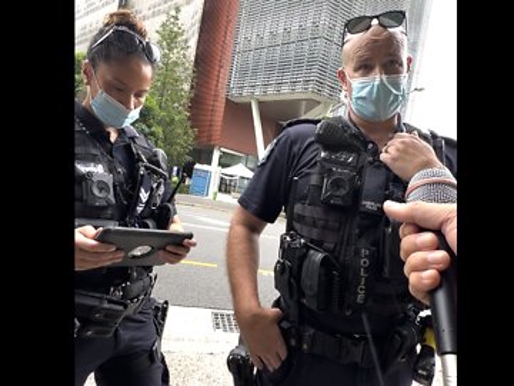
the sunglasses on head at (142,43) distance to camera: 111.8 centimeters
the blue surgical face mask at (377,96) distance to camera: 121.6 centimeters
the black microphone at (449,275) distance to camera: 60.4 centimeters
